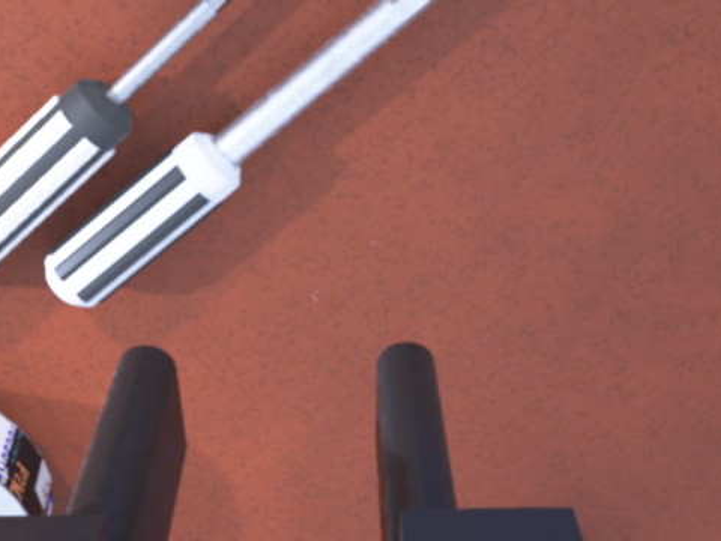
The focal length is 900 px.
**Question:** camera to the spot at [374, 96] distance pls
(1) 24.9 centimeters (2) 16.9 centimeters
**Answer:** (1)

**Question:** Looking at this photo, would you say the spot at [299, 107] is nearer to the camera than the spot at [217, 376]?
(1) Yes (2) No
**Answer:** (1)

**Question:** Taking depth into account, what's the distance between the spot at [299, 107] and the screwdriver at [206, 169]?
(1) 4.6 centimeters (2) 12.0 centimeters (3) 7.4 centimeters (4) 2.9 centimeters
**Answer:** (4)

